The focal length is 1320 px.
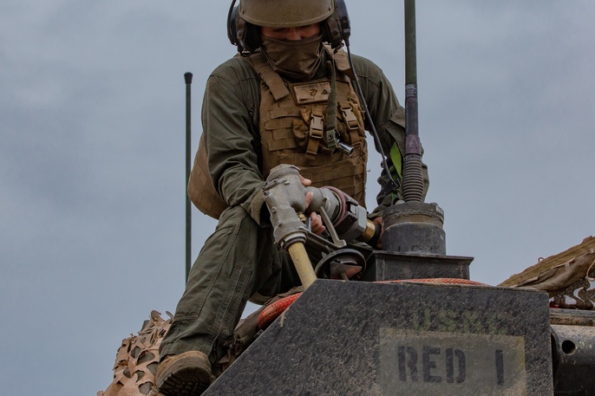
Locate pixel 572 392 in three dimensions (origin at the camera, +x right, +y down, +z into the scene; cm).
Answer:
(89, 63, 432)

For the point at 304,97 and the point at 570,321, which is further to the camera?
the point at 304,97

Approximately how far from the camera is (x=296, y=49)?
595cm

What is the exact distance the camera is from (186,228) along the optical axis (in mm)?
8359

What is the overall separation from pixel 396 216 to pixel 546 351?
1.22 metres

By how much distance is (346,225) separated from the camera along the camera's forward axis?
18.0ft

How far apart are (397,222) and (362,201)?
1.21 meters

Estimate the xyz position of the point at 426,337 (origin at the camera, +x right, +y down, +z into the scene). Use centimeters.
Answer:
(38, 41, 389)

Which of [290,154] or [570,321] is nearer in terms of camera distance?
[570,321]

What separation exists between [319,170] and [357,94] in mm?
423

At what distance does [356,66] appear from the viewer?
6.36m

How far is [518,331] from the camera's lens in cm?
396

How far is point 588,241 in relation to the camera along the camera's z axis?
239 inches

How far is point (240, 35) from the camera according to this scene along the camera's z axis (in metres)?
6.12

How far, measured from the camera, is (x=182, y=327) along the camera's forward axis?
17.3 ft

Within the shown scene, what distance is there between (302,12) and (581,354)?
2.26 metres

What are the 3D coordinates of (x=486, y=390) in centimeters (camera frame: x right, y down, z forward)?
(55, 56, 389)

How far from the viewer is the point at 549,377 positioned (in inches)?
157

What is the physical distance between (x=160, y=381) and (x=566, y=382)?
159 centimetres

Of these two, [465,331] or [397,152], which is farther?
[397,152]

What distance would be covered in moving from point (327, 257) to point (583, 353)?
3.24 ft
